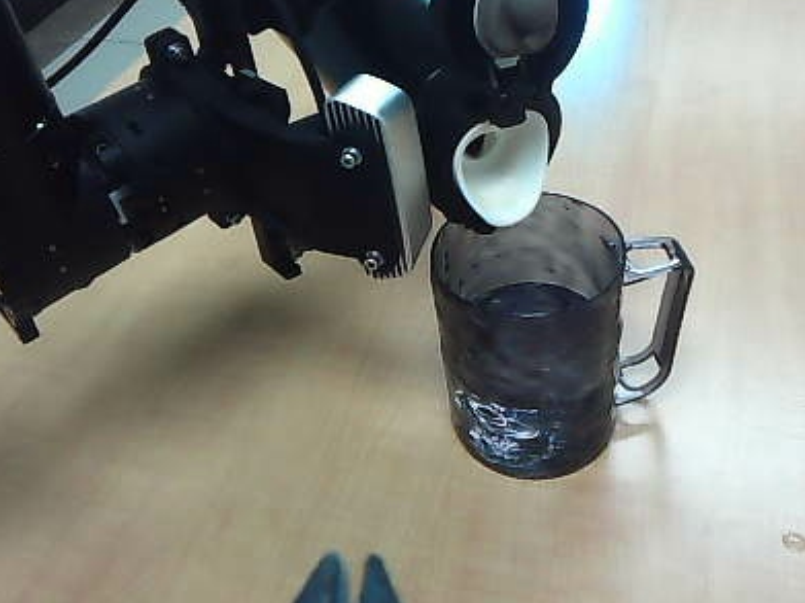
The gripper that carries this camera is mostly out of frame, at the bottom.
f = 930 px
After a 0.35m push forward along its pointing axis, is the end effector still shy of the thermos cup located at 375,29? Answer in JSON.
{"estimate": false}
